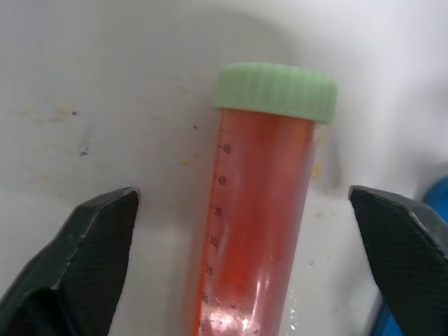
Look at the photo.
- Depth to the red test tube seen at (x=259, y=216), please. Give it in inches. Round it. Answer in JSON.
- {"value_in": 3}
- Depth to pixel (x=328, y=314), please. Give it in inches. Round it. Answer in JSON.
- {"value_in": 5}
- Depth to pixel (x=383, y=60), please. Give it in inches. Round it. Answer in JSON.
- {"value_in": 4}
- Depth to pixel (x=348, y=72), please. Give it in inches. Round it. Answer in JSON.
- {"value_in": 4}
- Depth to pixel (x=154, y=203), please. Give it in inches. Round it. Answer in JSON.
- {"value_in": 4}
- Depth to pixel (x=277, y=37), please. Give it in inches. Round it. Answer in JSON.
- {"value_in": 4}
